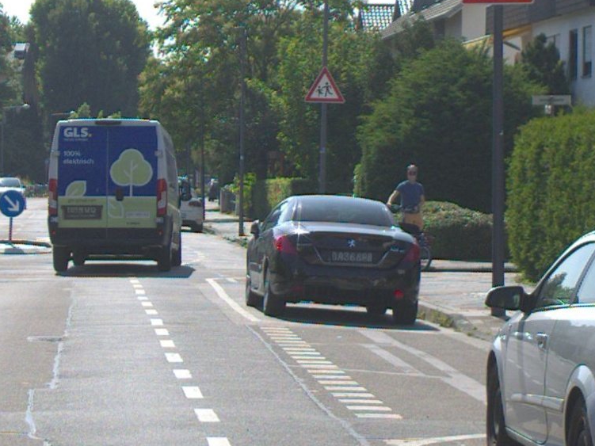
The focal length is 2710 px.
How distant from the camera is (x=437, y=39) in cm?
7639

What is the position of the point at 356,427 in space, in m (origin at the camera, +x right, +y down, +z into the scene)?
(0.36, 1.24, 16.69)

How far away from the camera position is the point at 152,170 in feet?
148

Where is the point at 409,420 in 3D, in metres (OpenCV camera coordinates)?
(0.71, 1.24, 17.27)

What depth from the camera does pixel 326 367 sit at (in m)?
21.9

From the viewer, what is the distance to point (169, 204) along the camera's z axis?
45.1m

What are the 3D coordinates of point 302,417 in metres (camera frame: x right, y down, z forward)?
(0.03, 1.22, 17.17)

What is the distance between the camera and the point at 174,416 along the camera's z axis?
16.9 m

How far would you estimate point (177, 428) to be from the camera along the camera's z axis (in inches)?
640

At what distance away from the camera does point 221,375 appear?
20562mm

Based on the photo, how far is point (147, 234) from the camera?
148ft

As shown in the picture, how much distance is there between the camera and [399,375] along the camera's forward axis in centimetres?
2127
